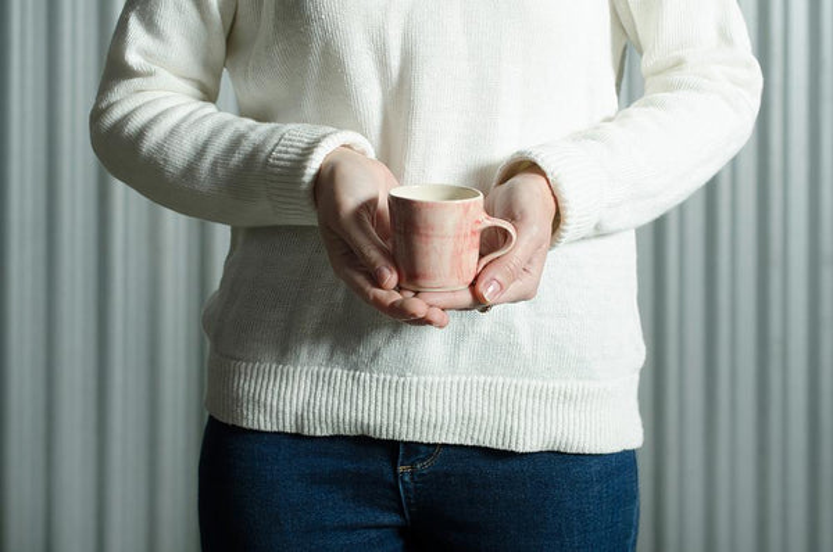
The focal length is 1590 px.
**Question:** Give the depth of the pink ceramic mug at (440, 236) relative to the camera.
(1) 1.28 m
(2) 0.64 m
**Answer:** 1

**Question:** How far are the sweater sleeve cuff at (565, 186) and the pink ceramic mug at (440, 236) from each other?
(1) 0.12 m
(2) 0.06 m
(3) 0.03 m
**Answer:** 1

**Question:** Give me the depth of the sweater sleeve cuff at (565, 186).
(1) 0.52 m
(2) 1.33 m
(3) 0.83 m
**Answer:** 2

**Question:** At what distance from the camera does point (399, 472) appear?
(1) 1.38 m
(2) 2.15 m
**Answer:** 1

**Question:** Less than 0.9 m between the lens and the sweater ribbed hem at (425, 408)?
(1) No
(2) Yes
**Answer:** 1

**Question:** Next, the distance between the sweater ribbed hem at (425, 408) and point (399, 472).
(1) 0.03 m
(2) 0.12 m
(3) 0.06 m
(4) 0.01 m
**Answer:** 3

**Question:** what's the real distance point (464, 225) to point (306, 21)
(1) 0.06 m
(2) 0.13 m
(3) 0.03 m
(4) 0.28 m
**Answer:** 4

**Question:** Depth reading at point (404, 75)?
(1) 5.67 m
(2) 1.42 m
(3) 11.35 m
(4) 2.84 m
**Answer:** 2

